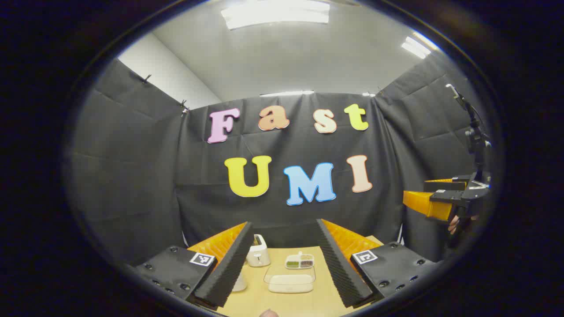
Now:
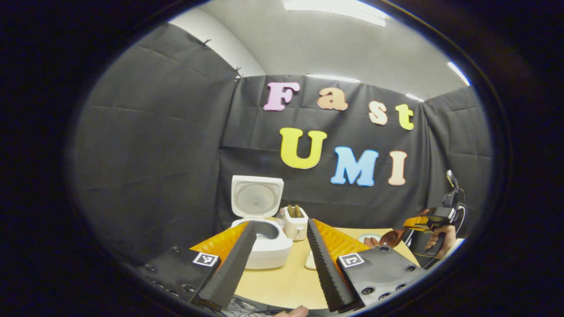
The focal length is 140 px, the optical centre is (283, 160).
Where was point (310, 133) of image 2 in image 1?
[254, 159]
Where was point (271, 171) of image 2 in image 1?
[226, 204]
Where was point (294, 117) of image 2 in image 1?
[238, 145]
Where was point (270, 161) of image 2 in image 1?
[223, 194]
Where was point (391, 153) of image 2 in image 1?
[348, 160]
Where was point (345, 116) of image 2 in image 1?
[289, 134]
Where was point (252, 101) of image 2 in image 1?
[197, 136]
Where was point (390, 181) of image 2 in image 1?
[355, 189]
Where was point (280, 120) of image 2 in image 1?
[224, 151]
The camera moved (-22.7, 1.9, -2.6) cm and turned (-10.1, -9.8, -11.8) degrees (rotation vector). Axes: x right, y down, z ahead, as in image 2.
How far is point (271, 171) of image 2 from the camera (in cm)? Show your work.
In image 1: (226, 204)
Lens distortion: too large to triangulate
Estimated depth ≈ 110.9 cm
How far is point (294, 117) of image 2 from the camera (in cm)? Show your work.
In image 1: (238, 145)
Lens distortion: too large to triangulate
Estimated depth ≈ 111.1 cm
